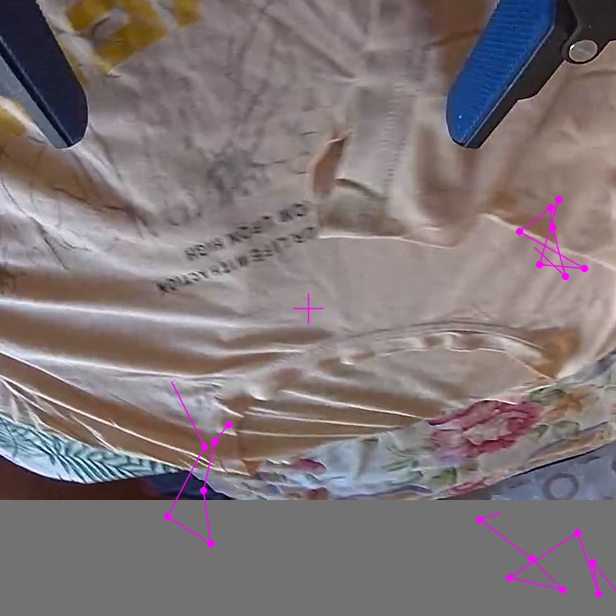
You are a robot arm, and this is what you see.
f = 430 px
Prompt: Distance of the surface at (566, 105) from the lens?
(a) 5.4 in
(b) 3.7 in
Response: (a)

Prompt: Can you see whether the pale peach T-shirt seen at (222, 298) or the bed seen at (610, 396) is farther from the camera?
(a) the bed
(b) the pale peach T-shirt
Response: (a)

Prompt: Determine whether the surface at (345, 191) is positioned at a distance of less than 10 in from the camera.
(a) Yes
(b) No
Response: (a)

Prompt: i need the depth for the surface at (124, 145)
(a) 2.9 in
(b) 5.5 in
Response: (b)

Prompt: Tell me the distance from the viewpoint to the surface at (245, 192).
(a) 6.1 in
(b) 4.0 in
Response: (a)

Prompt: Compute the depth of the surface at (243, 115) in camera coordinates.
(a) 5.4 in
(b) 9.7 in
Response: (a)

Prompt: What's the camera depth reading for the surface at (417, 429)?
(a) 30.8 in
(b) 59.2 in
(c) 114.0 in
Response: (a)

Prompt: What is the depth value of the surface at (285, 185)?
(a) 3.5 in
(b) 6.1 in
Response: (b)

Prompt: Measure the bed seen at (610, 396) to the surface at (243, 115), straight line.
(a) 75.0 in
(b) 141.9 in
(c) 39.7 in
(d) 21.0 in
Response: (c)

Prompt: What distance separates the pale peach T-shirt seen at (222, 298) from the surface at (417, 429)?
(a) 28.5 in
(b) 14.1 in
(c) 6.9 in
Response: (a)

